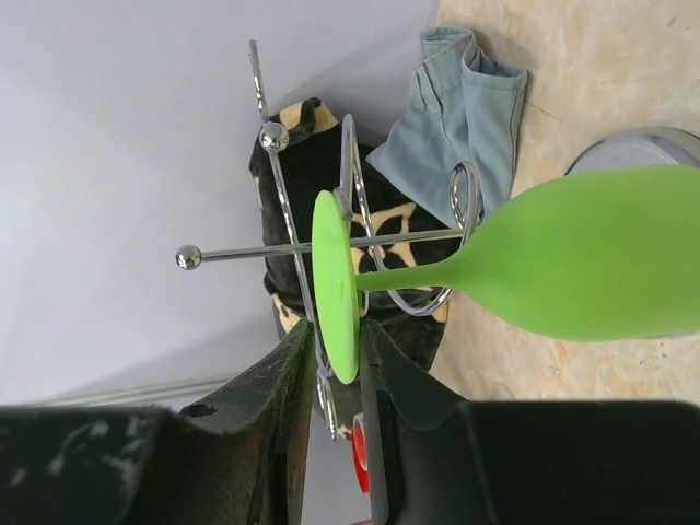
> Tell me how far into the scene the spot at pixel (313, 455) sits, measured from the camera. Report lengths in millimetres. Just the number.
1035
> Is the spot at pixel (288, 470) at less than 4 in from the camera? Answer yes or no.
Yes.
